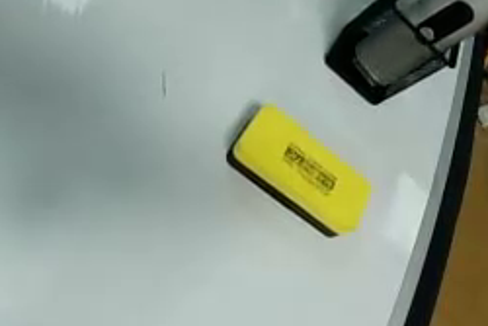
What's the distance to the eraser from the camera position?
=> Roughly 0.296 metres from the viewpoint.
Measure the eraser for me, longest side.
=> 0.110 metres, roughly.
